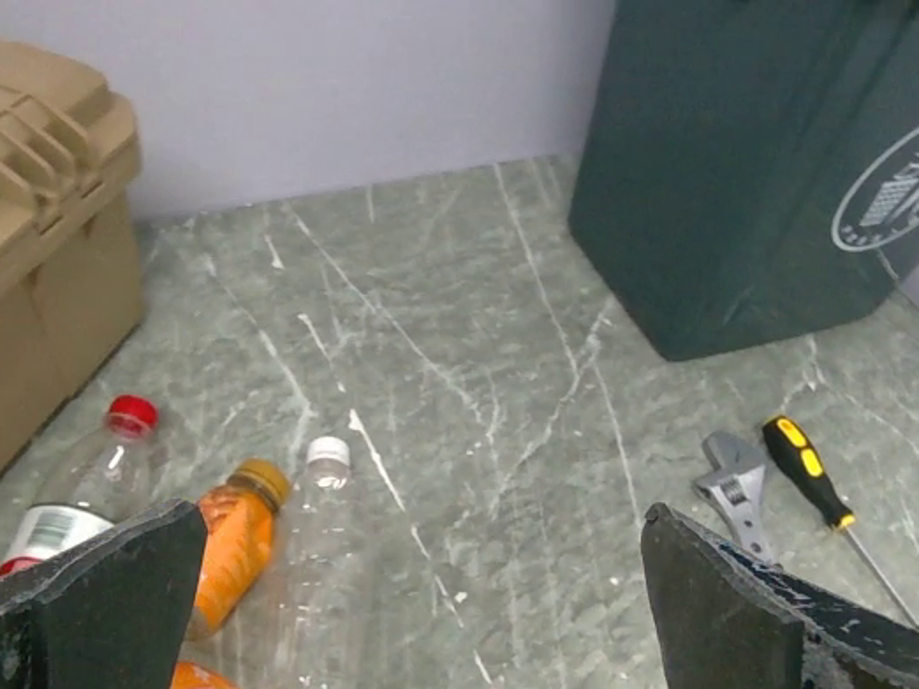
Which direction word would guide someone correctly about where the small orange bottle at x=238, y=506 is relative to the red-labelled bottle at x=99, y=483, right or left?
right
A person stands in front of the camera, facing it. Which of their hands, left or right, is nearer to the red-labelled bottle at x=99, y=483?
right
